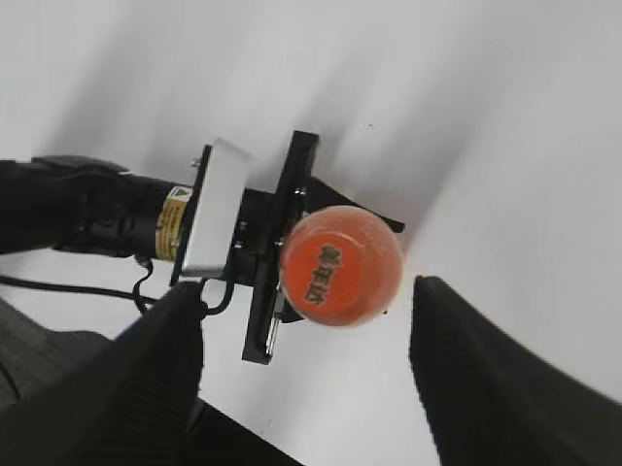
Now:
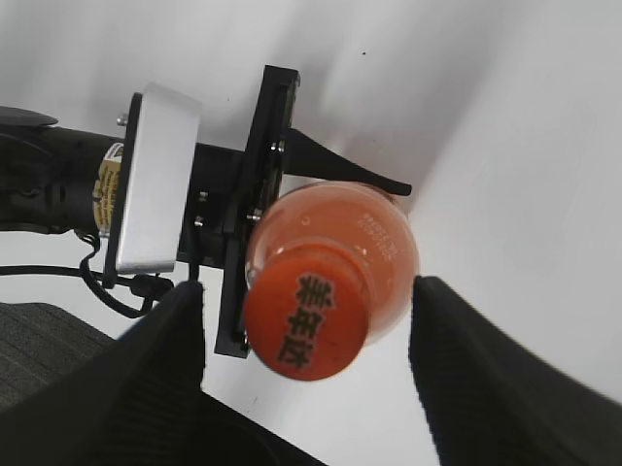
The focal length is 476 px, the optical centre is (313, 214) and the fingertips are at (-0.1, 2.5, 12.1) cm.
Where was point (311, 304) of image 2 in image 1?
[327, 262]
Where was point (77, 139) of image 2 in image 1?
[146, 182]
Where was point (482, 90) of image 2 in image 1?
[468, 153]
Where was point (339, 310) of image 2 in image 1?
[345, 266]
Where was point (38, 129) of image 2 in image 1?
[119, 173]
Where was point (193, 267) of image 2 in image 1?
[229, 285]
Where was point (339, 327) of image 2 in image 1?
[345, 278]
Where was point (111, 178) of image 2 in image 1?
[172, 211]
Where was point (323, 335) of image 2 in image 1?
[334, 283]
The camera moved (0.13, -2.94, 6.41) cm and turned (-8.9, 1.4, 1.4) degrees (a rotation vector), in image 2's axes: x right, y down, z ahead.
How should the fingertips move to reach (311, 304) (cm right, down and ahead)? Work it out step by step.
In image 1: (327, 262)
Lens distortion: small
Corrected for the turn = (327, 262) rotated by (8.9, -1.4, -1.4) degrees = (316, 188)
Disparity in y = 188 - 304 = -116 px
Pixels from centre = 188 - 214 = -26 px
Depth = (focal length * move down - pixels from centre * move ahead) / disparity = (476 * (-2.94) - (-26) * 6.41) / (-116) = (-1399.44 - (-166.66)) / (-116) = -1232.78 / (-116) = 10.6 cm
Right of the camera = (x - centre x) * depth / focal length = (311 - 313) * 10.6 / 476 = 0.0 cm
Down from the camera = (y - centre y) * depth / focal length = (304 - 214) * 10.6 / 476 = 2.0 cm
From the fingertips = (right, down, depth) - fingertips = (0.0, 2.0, 10.6) - (-0.1, 2.5, 12.1) = (0.1, -0.5, -1.5) cm
Between the fingers? maybe
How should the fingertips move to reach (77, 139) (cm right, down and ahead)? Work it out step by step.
In image 1: (146, 182)
Lens distortion: small
Corrected for the turn = (146, 182) rotated by (8.9, -1.4, -1.4) degrees = (127, 110)
Disparity in x = 127 - 77 = 50 px
Pixels from centre = 127 - 313 = -186 px
Depth = (focal length * move right - pixels from centre * move ahead) / disparity = (476 * 0.13 - (-186) * 6.41) / 50 = (61.88 - (-1192.26)) / 50 = 1254.14 / 50 = 25.1 cm
Right of the camera = (x - centre x) * depth / focal length = (77 - 313) * 25.1 / 476 = -12.4 cm
Down from the camera = (y - centre y) * depth / focal length = (139 - 214) * 25.1 / 476 = -4.0 cm
From the fingertips = (right, down, depth) - fingertips = (-12.4, -4.0, 25.1) - (-0.1, 2.5, 12.1) = (-12.3, -6.5, 13.0) cm
Between the fingers? no
